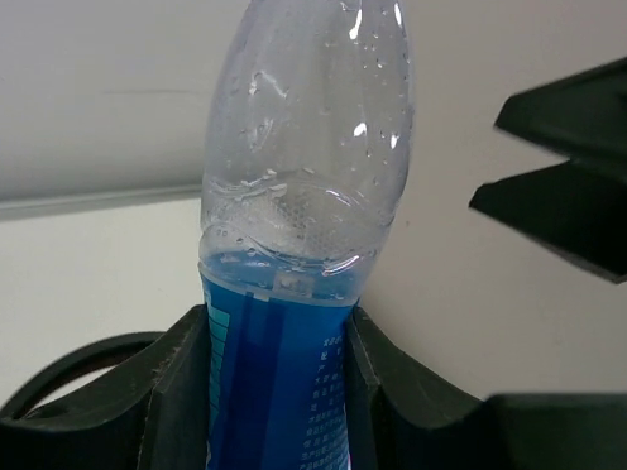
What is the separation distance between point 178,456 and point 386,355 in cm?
4.5

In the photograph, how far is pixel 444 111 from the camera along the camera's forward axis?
68.7 cm

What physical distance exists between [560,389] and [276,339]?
0.653m

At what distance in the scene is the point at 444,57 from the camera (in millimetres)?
672

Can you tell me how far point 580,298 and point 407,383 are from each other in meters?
0.614

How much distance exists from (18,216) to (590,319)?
70.6 centimetres

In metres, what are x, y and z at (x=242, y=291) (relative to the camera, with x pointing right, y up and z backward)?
(-0.017, -0.013, -0.116)

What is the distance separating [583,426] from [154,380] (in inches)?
2.86

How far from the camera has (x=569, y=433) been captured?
0.106 feet

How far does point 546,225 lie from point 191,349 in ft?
0.673

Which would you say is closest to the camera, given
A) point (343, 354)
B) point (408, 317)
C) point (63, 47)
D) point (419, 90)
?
point (343, 354)

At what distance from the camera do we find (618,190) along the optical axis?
246 mm

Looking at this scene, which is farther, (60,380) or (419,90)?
(419,90)

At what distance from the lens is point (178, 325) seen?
4.76 inches

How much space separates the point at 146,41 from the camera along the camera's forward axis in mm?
575

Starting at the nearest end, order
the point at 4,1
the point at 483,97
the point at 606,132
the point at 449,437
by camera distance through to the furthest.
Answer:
the point at 449,437, the point at 606,132, the point at 4,1, the point at 483,97

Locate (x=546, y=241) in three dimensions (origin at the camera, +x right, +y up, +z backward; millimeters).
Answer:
(117, -4, -250)

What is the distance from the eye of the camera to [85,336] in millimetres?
523

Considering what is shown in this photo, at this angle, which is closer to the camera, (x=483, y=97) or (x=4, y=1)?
(x=4, y=1)

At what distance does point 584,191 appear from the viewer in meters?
0.250

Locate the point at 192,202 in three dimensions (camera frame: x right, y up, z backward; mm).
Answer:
(-185, 49, -759)

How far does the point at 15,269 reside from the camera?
534 mm

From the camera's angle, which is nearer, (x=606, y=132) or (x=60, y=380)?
(x=606, y=132)
